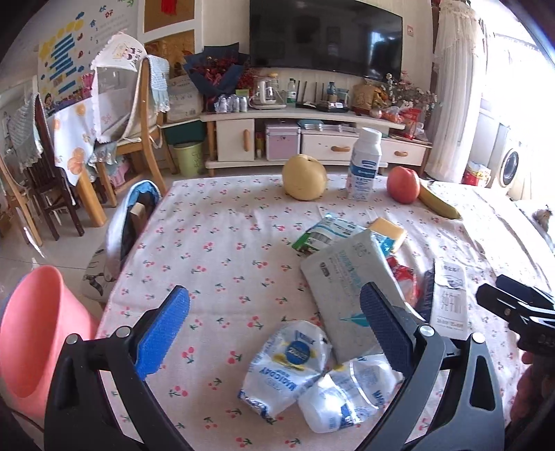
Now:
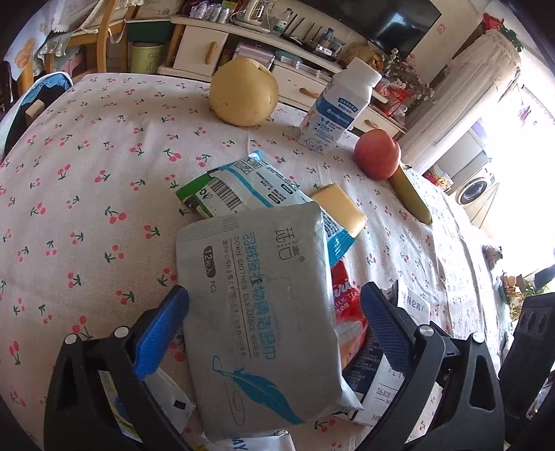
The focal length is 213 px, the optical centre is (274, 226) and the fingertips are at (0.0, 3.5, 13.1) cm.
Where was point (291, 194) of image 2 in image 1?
[354, 228]
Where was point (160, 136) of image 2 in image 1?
[265, 218]
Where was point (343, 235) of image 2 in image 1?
[388, 241]
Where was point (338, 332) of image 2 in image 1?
[399, 287]
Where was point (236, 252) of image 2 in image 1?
[337, 260]
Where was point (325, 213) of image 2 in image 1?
[375, 232]
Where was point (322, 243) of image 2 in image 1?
[377, 245]
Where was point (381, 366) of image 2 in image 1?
[434, 305]
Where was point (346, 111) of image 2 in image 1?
[370, 167]
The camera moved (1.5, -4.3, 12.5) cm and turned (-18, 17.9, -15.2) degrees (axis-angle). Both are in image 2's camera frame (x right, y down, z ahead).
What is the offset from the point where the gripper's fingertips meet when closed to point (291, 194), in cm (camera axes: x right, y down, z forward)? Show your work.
Same point in image 1: (354, 228)
Lens distortion: too large to triangulate
Estimated depth ≈ 14.4 cm
Right of the camera = (x - centre x) × depth / focal length = (291 - 274) × 14.4 / 213 = 1.1 cm
Down from the camera = (y - centre y) × depth / focal length = (194 - 226) × 14.4 / 213 = -2.2 cm
Offset = (right, down, depth) - fingertips = (1.1, -2.2, 14.4) - (0.0, 3.5, 13.1) = (1.1, -5.7, 1.3) cm
Between the fingers? no
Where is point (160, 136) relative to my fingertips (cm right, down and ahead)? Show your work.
Same point in image 1: (265, 218)
Lens distortion: too large to triangulate
Estimated depth ≈ 17.2 cm
Right of the camera ≈ -11.1 cm
Down from the camera ≈ -8.7 cm
Offset = (right, down, depth) - fingertips = (-11.1, -8.7, 17.2) - (0.0, 3.5, 13.1) = (-11.1, -12.2, 4.1) cm
Between the fingers? no
